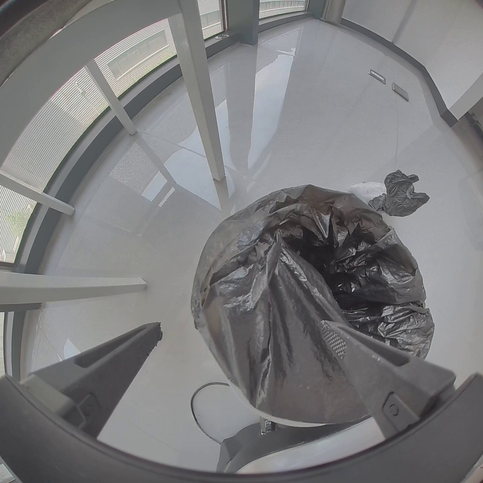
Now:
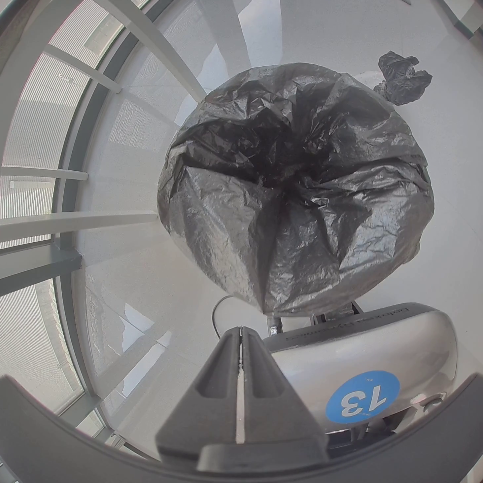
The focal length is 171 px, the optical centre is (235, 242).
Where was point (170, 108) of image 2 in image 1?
[183, 172]
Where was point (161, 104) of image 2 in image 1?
[175, 165]
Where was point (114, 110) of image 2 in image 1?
[122, 150]
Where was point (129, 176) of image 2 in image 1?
[122, 230]
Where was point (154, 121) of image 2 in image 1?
[163, 180]
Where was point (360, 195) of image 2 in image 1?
[381, 325]
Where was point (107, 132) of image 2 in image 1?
[107, 171]
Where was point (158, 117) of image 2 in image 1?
[169, 177]
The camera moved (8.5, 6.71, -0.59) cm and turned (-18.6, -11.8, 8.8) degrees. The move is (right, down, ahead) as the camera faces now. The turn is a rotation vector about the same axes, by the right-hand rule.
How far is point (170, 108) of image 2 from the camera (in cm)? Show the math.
In image 1: (183, 172)
Lens distortion: too large to triangulate
Depth ≈ 37.2 cm
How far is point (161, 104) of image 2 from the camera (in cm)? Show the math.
In image 1: (175, 165)
Lens distortion: too large to triangulate
Depth ≈ 37.5 cm
